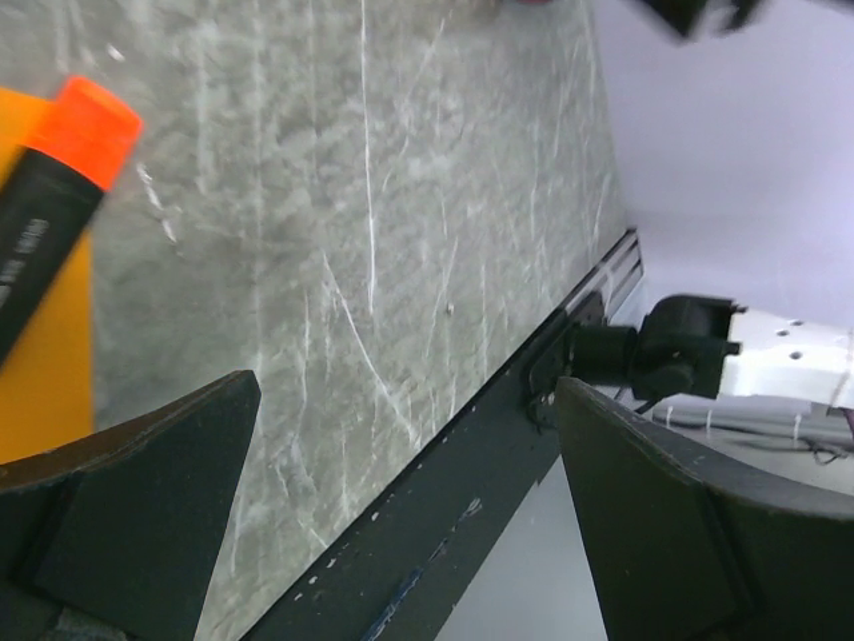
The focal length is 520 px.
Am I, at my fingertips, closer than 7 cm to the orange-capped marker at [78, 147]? No.
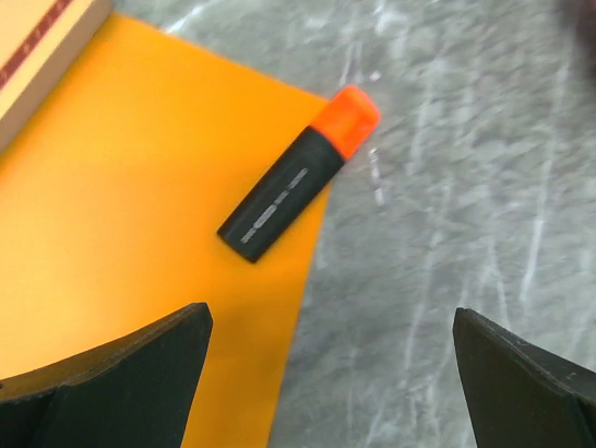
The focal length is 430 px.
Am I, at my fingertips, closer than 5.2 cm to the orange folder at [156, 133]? No.
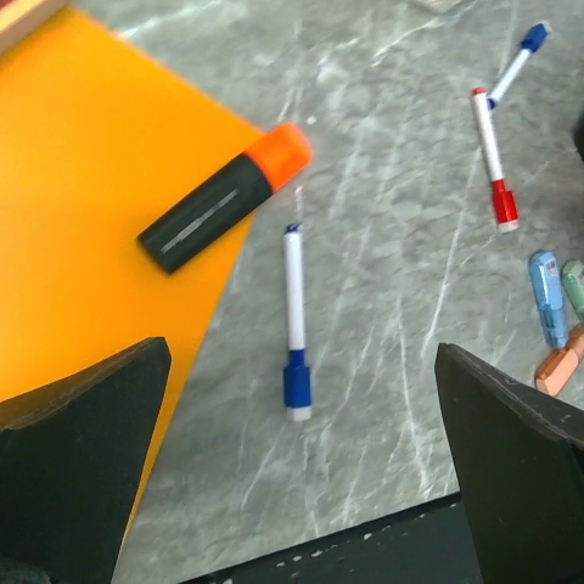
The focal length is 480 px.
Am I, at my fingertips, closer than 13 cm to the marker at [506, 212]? No.
